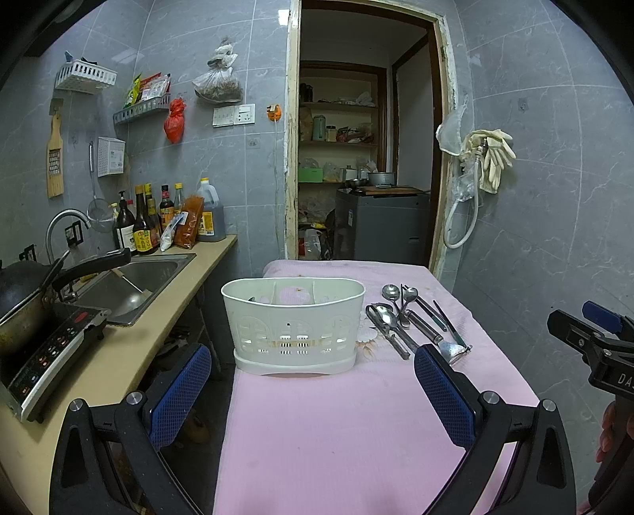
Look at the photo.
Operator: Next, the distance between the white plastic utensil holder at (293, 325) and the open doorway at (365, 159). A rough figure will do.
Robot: My estimate is 2179 millimetres.
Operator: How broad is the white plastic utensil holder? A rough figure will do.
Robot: About 173 millimetres, judging by the image.
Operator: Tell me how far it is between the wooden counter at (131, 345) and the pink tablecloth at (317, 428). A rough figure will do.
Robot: My estimate is 354 millimetres.
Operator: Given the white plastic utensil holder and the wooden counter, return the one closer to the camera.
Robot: That would be the white plastic utensil holder.
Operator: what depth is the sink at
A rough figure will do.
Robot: About 708 millimetres from the camera.
